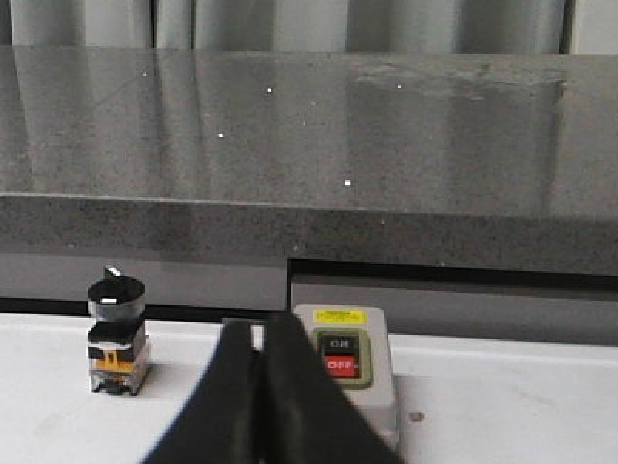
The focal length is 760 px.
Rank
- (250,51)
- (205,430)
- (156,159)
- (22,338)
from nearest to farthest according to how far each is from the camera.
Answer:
1. (205,430)
2. (22,338)
3. (156,159)
4. (250,51)

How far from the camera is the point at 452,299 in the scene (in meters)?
0.546

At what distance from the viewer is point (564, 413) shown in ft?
1.553

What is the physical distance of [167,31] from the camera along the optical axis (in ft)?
3.550

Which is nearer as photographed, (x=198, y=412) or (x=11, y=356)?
(x=198, y=412)

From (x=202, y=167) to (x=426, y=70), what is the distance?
0.474 m

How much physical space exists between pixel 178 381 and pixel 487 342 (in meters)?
0.214

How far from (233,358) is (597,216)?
1.478 feet

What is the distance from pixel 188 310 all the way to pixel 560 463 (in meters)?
0.266

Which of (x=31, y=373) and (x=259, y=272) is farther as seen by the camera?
(x=259, y=272)

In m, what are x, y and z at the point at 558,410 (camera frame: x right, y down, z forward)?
(0.147, 0.105, 0.476)

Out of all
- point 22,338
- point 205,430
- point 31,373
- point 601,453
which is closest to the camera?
point 205,430

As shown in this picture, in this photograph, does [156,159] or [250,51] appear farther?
[250,51]

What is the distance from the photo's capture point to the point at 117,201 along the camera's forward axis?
515 millimetres

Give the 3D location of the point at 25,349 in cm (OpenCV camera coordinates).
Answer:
(-19.3, 8.0, 51.4)

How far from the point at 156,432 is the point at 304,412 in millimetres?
379

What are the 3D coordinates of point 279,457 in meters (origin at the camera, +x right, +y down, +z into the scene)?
(-0.003, 0.024, 0.085)

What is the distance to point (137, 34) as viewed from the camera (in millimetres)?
1080

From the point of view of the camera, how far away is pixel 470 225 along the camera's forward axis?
1.664 ft

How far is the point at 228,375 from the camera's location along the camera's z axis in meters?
0.094

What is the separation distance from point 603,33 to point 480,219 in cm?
69.0

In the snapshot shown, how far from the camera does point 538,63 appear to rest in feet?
3.353

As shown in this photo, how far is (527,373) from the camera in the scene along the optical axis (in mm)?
512
